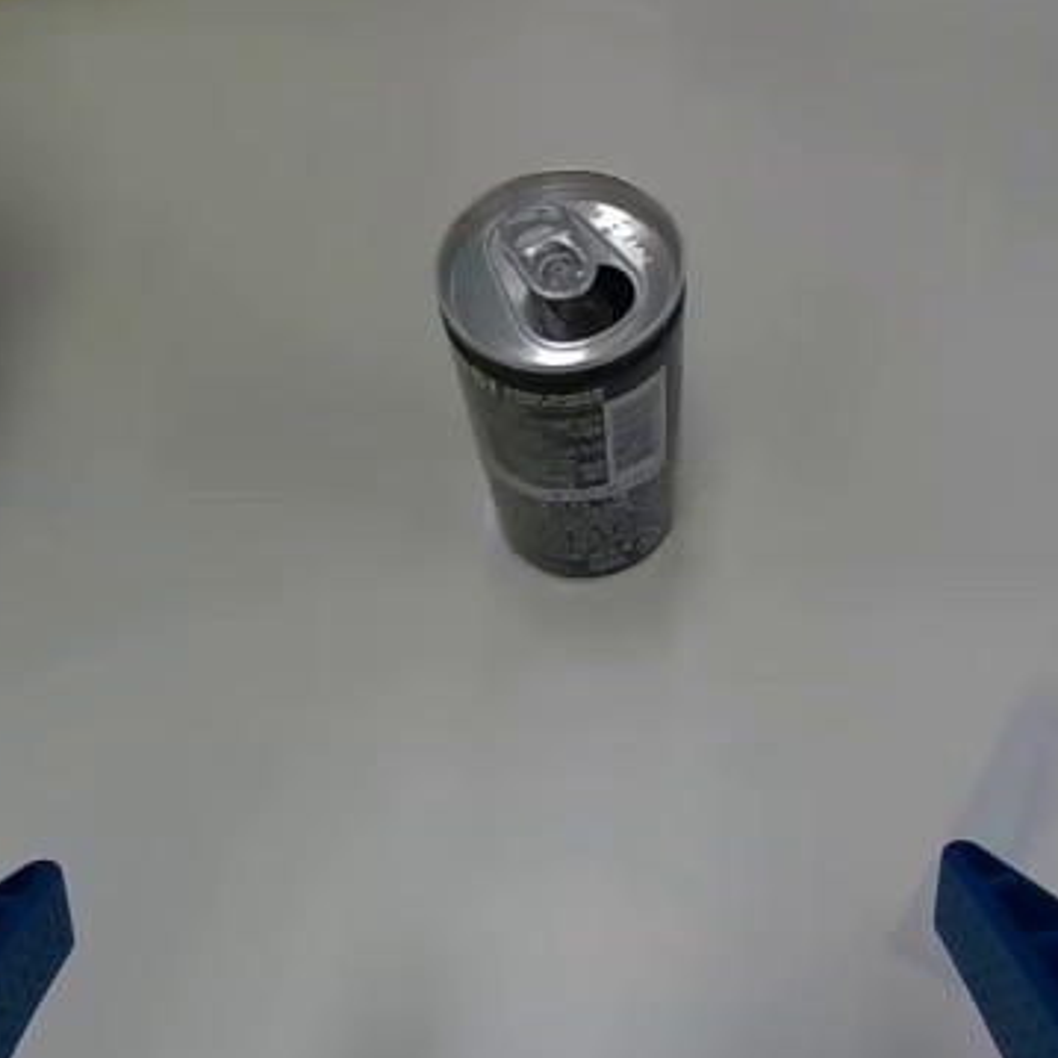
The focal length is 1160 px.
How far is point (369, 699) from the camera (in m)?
0.318
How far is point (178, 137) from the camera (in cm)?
41.7
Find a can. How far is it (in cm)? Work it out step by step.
Pixel: (564, 328)
Edges: (464, 383), (679, 365)
Size in pixels = √((679 − 464)² + (383 − 365)²) = 216 px
Real size ≈ 4.7 cm
Distance = focal length × real size ÷ size in pixels = 1160 × 4.7 ÷ 216 = 25.2 cm
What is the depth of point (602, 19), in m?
0.416
